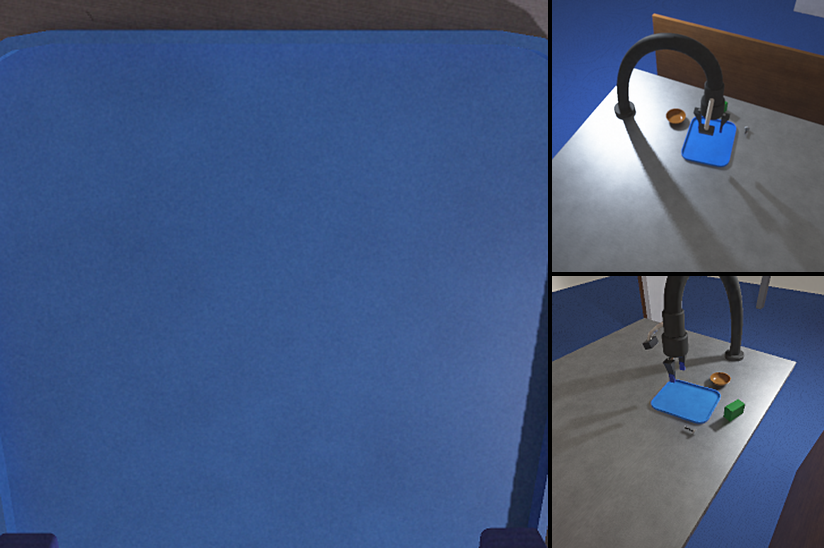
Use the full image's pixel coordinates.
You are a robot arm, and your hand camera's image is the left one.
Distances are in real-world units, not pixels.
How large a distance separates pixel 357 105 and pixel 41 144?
8.7 cm

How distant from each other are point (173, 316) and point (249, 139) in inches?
2.30

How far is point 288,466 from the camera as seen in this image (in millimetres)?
228

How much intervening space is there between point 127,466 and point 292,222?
100 millimetres

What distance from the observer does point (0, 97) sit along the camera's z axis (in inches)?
7.22

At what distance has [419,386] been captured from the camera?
0.717ft

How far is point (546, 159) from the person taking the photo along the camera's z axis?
0.193 meters

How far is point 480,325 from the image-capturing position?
211 millimetres

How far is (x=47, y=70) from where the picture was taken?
0.595ft

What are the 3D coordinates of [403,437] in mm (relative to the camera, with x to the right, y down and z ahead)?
(42, 53, 225)

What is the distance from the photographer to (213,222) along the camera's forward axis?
19.7 cm

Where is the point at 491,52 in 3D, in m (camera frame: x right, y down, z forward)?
(0.057, -0.058, 0.182)

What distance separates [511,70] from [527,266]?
2.23 inches

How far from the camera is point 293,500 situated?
23.3 centimetres
